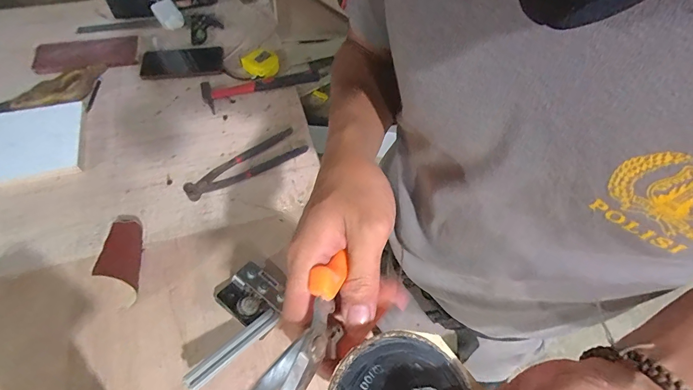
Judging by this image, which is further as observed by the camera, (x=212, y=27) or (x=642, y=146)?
(x=212, y=27)

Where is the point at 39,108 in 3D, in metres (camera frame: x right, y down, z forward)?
(-0.609, -0.171, 0.719)

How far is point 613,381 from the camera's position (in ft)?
0.63

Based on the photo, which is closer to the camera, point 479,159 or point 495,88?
point 495,88

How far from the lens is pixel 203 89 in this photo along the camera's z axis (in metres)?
0.73

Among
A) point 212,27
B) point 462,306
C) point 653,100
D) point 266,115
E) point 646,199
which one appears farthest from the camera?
point 212,27

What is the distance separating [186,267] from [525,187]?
1.632ft

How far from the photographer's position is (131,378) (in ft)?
1.57

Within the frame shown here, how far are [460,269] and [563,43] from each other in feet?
0.67

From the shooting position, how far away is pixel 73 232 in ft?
1.91

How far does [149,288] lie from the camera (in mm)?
535

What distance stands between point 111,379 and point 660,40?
63.0cm

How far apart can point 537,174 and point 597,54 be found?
0.252 feet

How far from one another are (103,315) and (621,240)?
61.6 cm

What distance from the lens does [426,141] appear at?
0.960 feet

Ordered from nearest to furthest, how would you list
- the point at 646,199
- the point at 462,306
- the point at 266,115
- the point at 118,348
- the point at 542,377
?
1. the point at 646,199
2. the point at 542,377
3. the point at 462,306
4. the point at 118,348
5. the point at 266,115

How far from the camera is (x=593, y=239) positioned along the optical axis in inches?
9.20

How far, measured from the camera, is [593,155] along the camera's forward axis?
0.19 meters

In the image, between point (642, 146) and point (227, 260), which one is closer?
point (642, 146)

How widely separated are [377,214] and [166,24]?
78.1 centimetres

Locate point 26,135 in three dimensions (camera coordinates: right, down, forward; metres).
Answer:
(-0.662, -0.124, 0.750)

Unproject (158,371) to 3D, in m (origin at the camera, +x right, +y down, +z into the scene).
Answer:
(-0.250, 0.234, 0.482)

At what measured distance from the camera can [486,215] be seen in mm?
285
